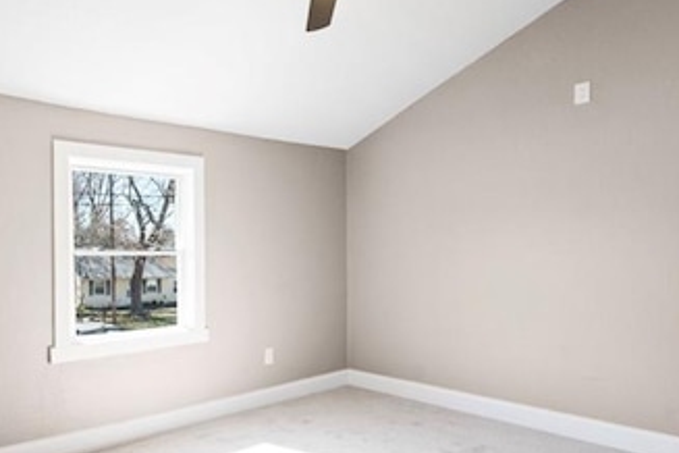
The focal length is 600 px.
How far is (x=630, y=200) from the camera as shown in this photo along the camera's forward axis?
398cm

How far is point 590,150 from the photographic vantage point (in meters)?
4.13

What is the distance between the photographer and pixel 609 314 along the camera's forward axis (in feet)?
13.2

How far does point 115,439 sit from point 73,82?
2.14 metres

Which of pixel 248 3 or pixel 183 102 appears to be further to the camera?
pixel 183 102

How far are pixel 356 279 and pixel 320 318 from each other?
473 millimetres

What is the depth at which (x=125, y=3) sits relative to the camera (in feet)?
9.07

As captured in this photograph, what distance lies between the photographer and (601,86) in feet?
13.4

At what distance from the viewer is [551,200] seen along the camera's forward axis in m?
4.28

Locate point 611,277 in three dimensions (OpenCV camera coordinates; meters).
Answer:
(1.58, 0.32, 4.04)

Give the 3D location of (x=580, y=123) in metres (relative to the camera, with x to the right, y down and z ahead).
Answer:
(1.44, -0.63, 4.17)

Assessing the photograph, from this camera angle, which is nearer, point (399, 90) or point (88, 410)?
point (88, 410)

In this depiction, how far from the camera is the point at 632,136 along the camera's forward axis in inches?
157

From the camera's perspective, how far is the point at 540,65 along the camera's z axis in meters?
4.31

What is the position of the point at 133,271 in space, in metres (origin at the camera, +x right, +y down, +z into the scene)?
(-1.41, 0.30, 3.89)

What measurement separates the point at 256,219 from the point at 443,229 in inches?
55.1

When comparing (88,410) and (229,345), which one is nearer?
(88,410)

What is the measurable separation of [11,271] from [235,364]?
1.83 metres

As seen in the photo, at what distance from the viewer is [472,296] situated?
15.1 feet

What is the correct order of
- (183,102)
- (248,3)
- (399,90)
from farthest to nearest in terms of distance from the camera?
(399,90) → (183,102) → (248,3)

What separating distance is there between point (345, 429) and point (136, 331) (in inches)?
60.5

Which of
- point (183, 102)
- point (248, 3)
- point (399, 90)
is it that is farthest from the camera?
point (399, 90)

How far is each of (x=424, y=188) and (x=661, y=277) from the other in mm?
1636
